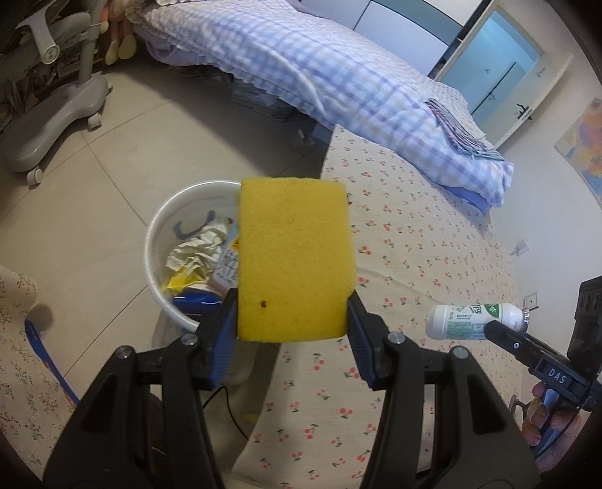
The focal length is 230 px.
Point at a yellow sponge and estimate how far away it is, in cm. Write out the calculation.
Pixel: (295, 259)
Endpoints: (238, 261), (354, 255)
Span in the image = sqrt((354 - 238)^2 + (261 - 255)^2) = 116 px
Real span: about 5.8 cm
Depth = focal length * real span / span in the image = 230 * 5.8 / 116 = 11.5 cm
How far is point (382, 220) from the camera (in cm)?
33.1
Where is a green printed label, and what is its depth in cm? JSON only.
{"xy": [472, 320], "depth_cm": 15.8}
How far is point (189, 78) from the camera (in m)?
0.865
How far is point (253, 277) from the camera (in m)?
0.101
